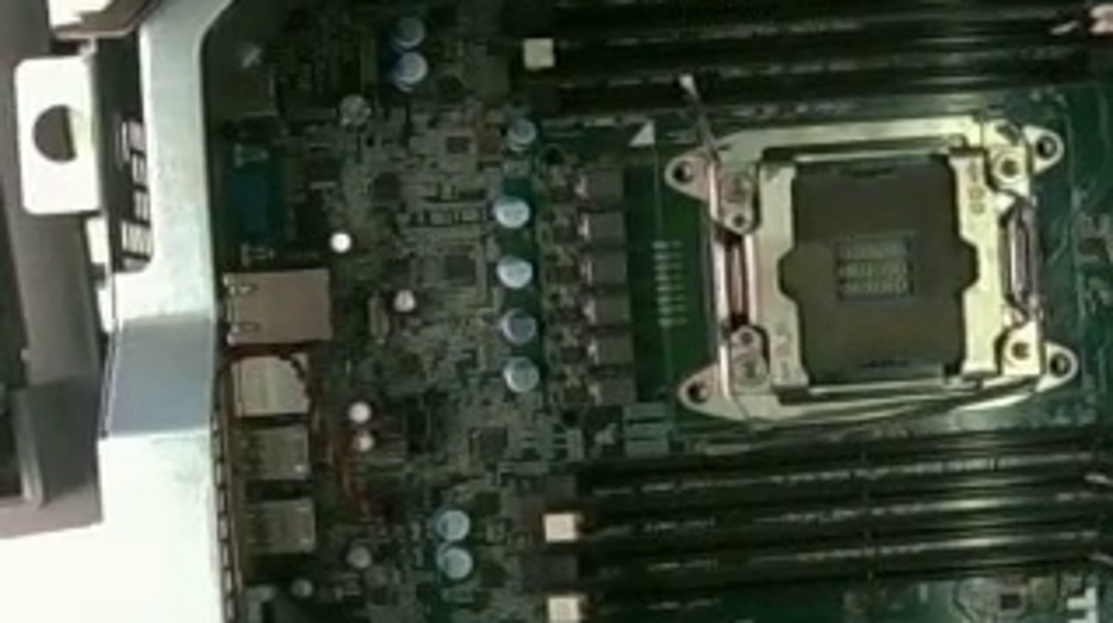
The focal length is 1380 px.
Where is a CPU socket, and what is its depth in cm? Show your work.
Pixel: (873, 239)
Edge pixels: (711, 280), (1036, 259)
Size in the image = sqrt((1036 - 711)^2 + (280 - 259)^2) = 326 px
Actual size: about 8.4 cm
Depth = focal length * actual size / size in the image = 1380 * 8.4 / 326 = 35.6 cm
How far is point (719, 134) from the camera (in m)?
0.351
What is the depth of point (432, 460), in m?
0.354
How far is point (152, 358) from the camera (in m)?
0.214
